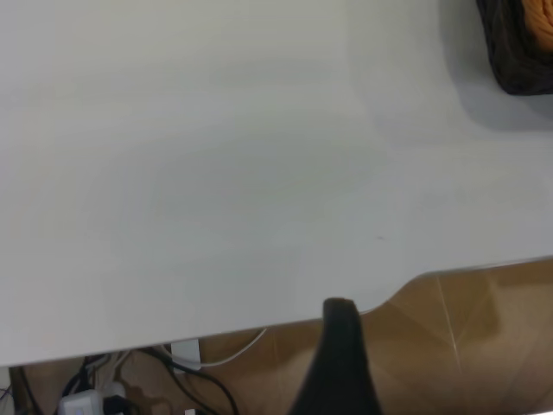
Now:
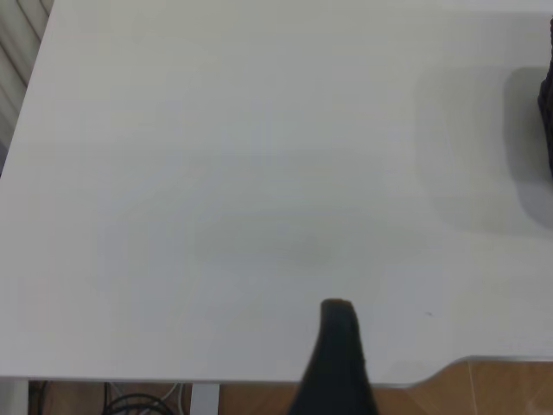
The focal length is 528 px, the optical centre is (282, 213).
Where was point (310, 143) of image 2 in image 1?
[237, 73]
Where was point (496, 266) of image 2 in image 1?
[443, 177]
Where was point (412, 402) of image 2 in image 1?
hidden
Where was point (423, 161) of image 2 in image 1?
[359, 75]
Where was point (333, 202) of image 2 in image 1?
[271, 135]
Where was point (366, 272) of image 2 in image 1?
[314, 205]
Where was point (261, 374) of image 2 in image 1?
[221, 326]
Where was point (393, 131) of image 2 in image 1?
[324, 46]
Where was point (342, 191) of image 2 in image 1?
[278, 122]
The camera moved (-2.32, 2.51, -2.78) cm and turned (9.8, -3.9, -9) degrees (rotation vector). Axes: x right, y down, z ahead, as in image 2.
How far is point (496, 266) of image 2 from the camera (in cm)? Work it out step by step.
In image 1: (443, 177)
Lens distortion: small
Corrected for the turn = (443, 177) rotated by (-9.8, 3.9, 9) degrees = (481, 297)
Disparity in y = 297 − 266 = 31 px
Pixels from centre = 297 − 213 = 84 px
Depth = (focal length × move down − pixels from centre × move ahead) ÷ disparity = (528 × 2.51 − 84 × (-2.78)) ÷ 31 = (1325.28 − (-233.52)) ÷ 31 = 1558.8 ÷ 31 = 50.3 cm
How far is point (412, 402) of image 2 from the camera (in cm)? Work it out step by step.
In image 1: hidden, so can't triangulate
Depth ≈ 120.3 cm
